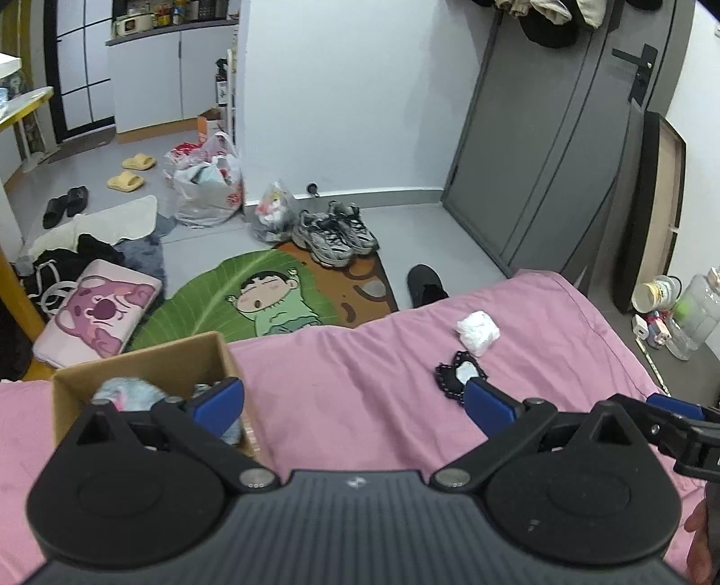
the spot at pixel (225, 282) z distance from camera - 100.3 centimeters
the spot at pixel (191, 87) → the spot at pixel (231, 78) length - 96.9 centimeters
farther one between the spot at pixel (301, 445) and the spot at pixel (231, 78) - the spot at pixel (231, 78)
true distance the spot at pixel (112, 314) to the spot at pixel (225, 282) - 37.6 centimeters
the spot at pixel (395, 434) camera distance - 29.7 centimeters
